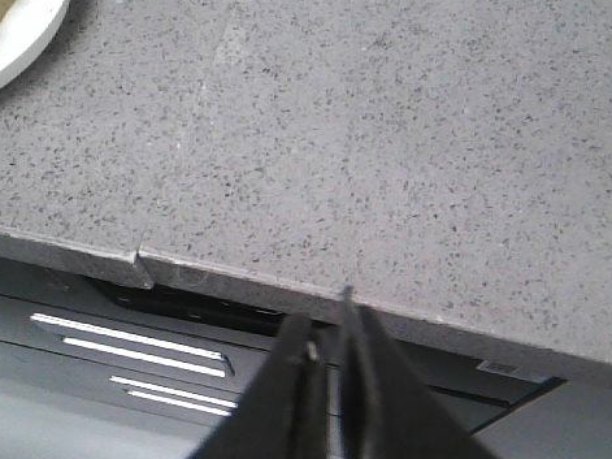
| the point at (565, 65) vs the point at (354, 323) nearer | The point at (354, 323) |
| measured depth of the point at (37, 418) | 117cm |
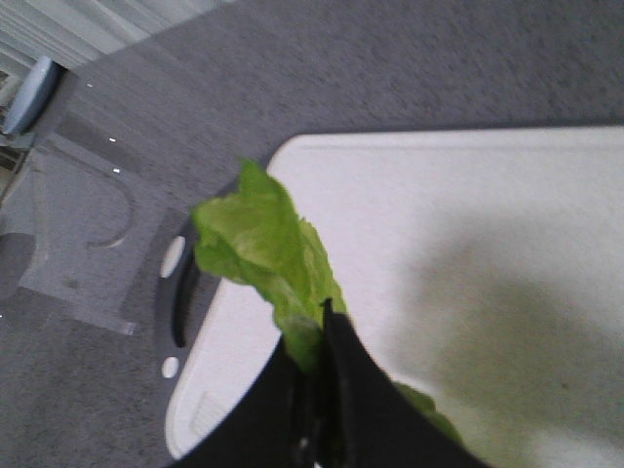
| the point at (385, 438) vs the point at (498, 76) nearer | The point at (385, 438) |
| measured depth of the point at (475, 445) | 19cm |
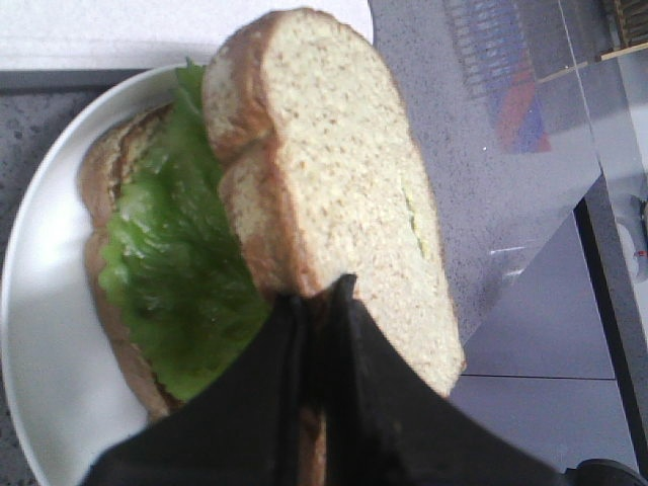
| the point at (176, 111) vs the point at (567, 303) nearer | The point at (176, 111) |
| measured depth of the point at (536, 397) | 105cm |
